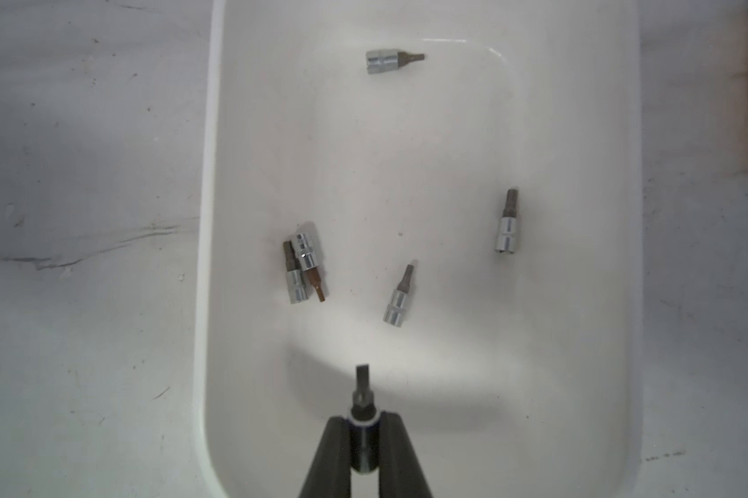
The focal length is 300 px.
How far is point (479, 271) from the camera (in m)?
0.173
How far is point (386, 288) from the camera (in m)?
0.175
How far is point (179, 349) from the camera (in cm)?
18.4
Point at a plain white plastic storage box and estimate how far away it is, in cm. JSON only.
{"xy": [388, 158], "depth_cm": 17.8}
